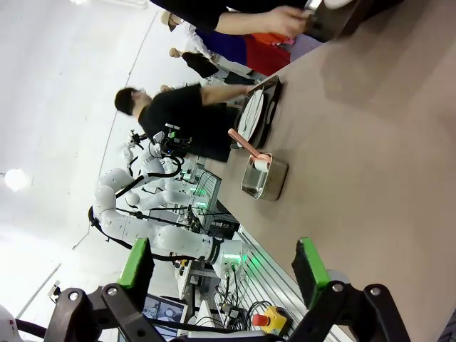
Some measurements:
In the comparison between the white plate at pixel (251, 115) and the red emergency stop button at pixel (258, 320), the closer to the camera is the red emergency stop button.
